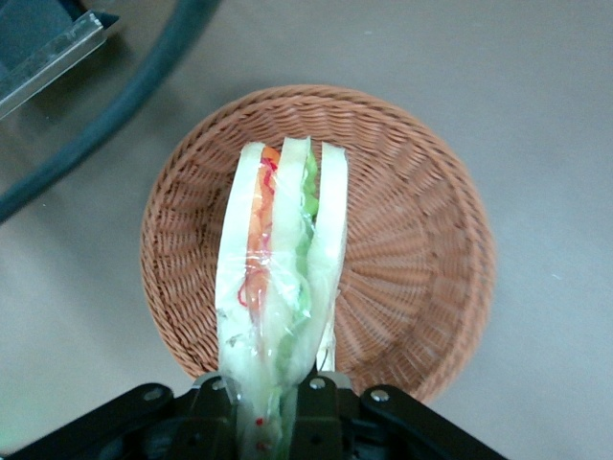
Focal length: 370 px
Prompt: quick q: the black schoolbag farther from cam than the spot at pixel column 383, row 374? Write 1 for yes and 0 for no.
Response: I can't tell, because I don't see any black schoolbag.

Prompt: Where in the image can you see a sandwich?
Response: column 278, row 278

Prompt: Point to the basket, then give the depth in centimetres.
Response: column 402, row 249, 32 centimeters

